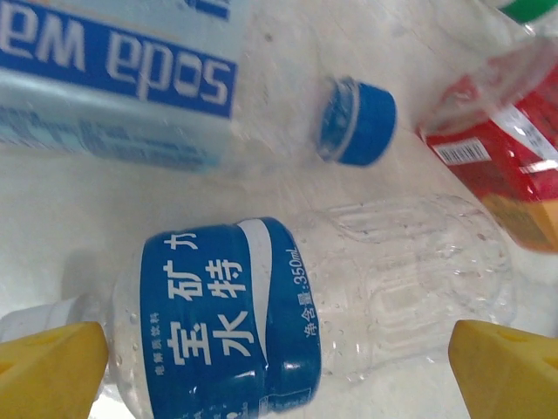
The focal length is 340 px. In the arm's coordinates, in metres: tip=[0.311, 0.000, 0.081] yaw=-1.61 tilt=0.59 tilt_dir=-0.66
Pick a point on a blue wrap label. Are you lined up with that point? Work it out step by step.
Blue wrap label: pixel (231, 319)
Going straight down, the gripper lands at: (276, 340)
Error right in the picture ≈ -0.013 m
Error up in the picture ≈ 0.008 m
Picture right, in the arm's axes = (cos(yaw), sin(yaw)) = (cos(-1.61), sin(-1.61)) = (-0.039, -0.999)
Picture up, in the arm's axes = (-sin(yaw), cos(yaw)) = (0.999, -0.039)
Move = error right · picture right + error up · picture up = -0.013 · (-0.039, -0.999) + 0.008 · (0.999, -0.039) = (0.008, 0.013) m
Target = tip + move = (0.311, 0.000) + (0.008, 0.013) = (0.319, 0.013) m
Distance to move = √(0.008² + 0.013²) = 0.015 m
Lined up (within 0.02 m)? 0.015 < 0.02, so yes
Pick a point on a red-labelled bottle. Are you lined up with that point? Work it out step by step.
Red-labelled bottle: pixel (506, 167)
Going straight down, the gripper lands at: (276, 340)
Error right in the picture ≈ 0.114 m
Error up in the picture ≈ 0.055 m
Picture right, in the arm's axes = (cos(yaw), sin(yaw)) = (cos(-1.61), sin(-1.61)) = (-0.039, -0.999)
Picture up, in the arm's axes = (-sin(yaw), cos(yaw)) = (0.999, -0.039)
Move = error right · picture right + error up · picture up = 0.114 · (-0.039, -0.999) + 0.055 · (0.999, -0.039) = (0.050, -0.116) m
Target = tip + move = (0.311, 0.000) + (0.050, -0.116) = (0.361, -0.116) m
Distance to move = √(0.050² + (-0.116)²) = 0.126 m
Lined up (within 0.02 m)? 0.126 ≥ 0.02, so no
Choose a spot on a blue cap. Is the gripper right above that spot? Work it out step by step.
Blue cap: pixel (373, 126)
Going straight down, the gripper lands at: (276, 340)
Error right in the picture ≈ 0.045 m
Error up in the picture ≈ 0.067 m
Picture right, in the arm's axes = (cos(yaw), sin(yaw)) = (cos(-1.61), sin(-1.61)) = (-0.039, -0.999)
Picture up, in the arm's axes = (-sin(yaw), cos(yaw)) = (0.999, -0.039)
Move = error right · picture right + error up · picture up = 0.045 · (-0.039, -0.999) + 0.067 · (0.999, -0.039) = (0.065, -0.048) m
Target = tip + move = (0.311, 0.000) + (0.065, -0.048) = (0.376, -0.048) m
Distance to move = √(0.065² + (-0.048)²) = 0.081 m
Lined up (within 0.02 m)? 0.081 ≥ 0.02, so no
